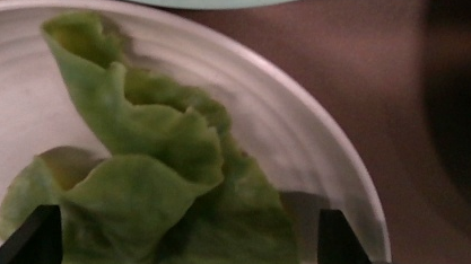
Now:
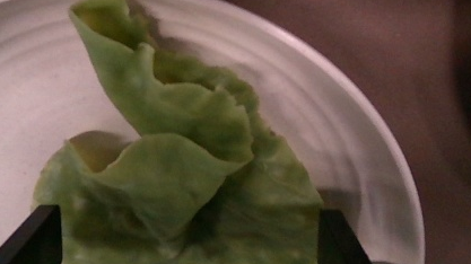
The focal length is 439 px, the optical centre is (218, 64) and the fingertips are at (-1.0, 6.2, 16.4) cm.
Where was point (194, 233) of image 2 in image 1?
[163, 254]
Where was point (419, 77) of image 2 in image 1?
[390, 101]
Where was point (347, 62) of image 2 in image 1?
[319, 85]
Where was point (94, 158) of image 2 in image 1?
[64, 175]
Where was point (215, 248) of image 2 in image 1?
out of view
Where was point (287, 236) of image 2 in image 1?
[256, 258]
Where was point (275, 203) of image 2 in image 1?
[244, 225]
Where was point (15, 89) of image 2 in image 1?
out of view
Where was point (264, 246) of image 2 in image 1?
out of view
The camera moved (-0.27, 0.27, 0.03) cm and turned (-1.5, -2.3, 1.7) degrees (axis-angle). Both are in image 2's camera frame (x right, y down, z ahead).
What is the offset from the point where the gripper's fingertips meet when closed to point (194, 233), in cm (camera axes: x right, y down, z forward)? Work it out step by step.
In image 1: (163, 254)
Lens distortion: small
Corrected for the turn = (163, 254) rotated by (1.5, 2.3, -1.7) degrees = (187, 241)
Parallax in y = 241 - 233 = 8 px, too small to triangulate
Depth by eye ≈ 15.9 cm
Right of the camera = (x - centre x) * depth / focal length = (194 - 218) * 15.9 / 439 = -0.9 cm
Down from the camera = (y - centre y) * depth / focal length = (233 - 64) * 15.9 / 439 = 6.1 cm
Offset = (right, down, depth) - fingertips = (-0.9, 6.1, 15.9) - (-1.0, 6.2, 16.4) = (0.1, -0.1, -0.5) cm
Between the fingers? yes
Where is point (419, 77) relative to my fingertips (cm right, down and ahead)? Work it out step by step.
In image 1: (390, 101)
Lens distortion: small
Corrected for the turn = (390, 101) rotated by (1.5, 2.3, -1.7) degrees = (411, 85)
Parallax in x = 411 - 419 = -8 px, too small to triangulate
Depth by eye ≈ 14.9 cm
Right of the camera = (x - centre x) * depth / focal length = (419 - 218) * 14.9 / 439 = 6.8 cm
Down from the camera = (y - centre y) * depth / focal length = (77 - 64) * 14.9 / 439 = 0.4 cm
Offset = (right, down, depth) - fingertips = (6.8, 0.4, 14.9) - (-1.0, 6.2, 16.4) = (7.8, -5.8, -1.5) cm
Between the fingers? no
